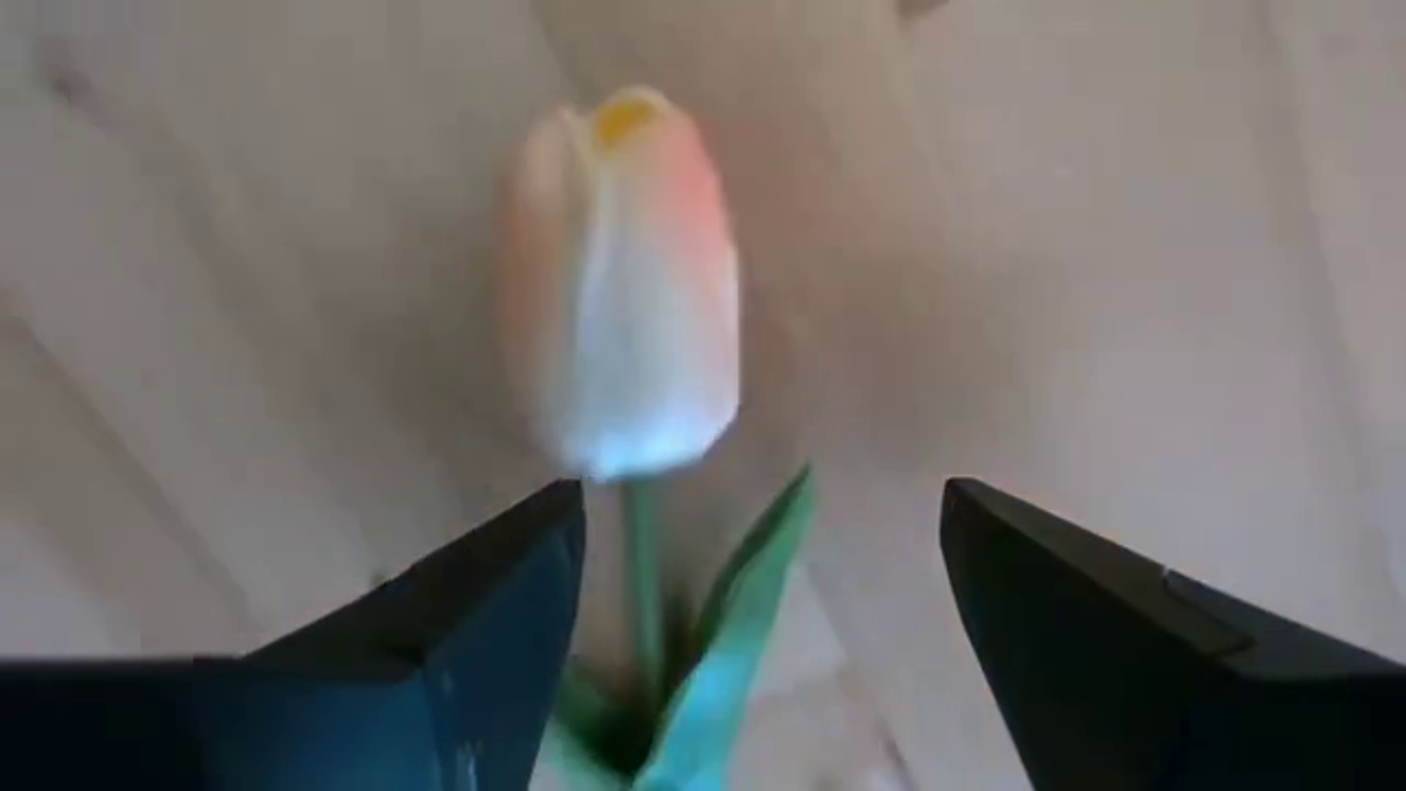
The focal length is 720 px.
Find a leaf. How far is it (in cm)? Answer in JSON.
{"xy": [734, 594], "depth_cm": 13.0}
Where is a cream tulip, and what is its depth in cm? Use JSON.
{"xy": [618, 297], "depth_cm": 9.9}
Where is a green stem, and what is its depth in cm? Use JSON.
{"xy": [638, 493], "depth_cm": 12.9}
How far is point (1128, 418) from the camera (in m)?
0.122
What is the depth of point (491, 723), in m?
0.071
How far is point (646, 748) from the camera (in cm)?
14.2
